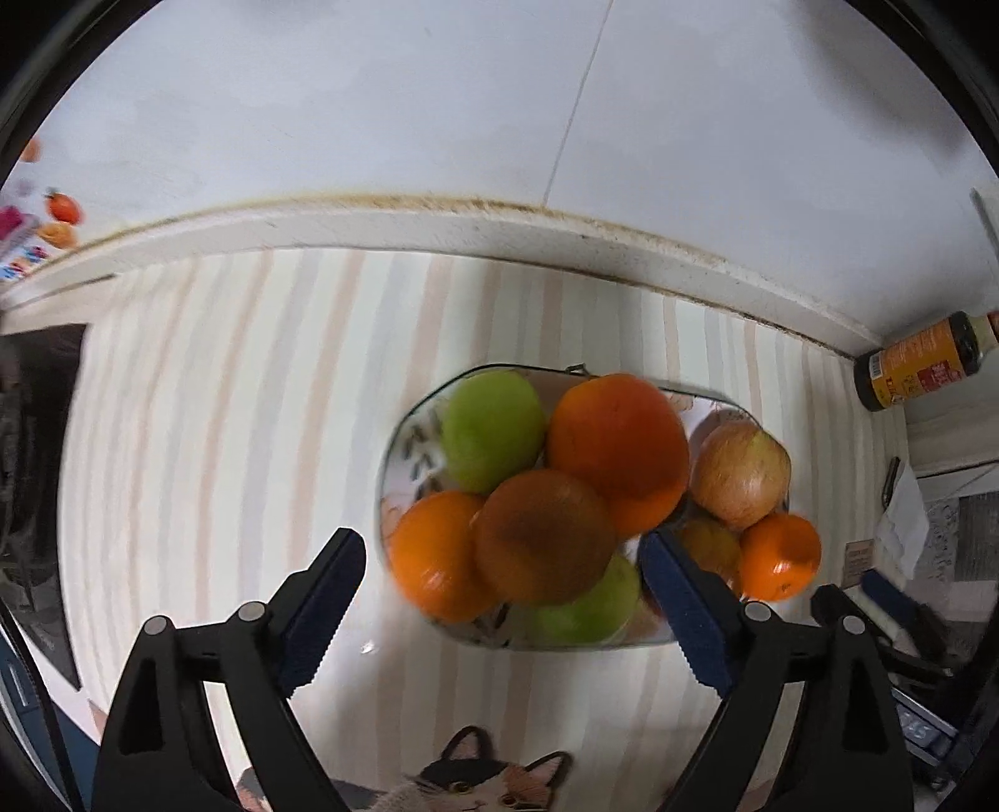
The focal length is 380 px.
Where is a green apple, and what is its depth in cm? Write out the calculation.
Location: (493, 428)
Edge pixels: (445, 455), (539, 400)
Size in the image = sqrt((539 - 445)^2 + (455 - 400)^2) = 109 px
Actual size: about 5.3 cm
Depth = focal length * actual size / size in the image = 380 * 5.3 / 109 = 18.5 cm
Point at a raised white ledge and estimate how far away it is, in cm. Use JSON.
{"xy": [499, 225], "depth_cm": 22.8}
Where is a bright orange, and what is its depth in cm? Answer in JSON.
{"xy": [780, 556], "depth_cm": 17.0}
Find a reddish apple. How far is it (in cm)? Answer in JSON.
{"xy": [740, 472], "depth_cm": 18.7}
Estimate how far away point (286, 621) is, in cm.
6.7
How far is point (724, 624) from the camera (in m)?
0.07
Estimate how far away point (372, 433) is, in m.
0.23
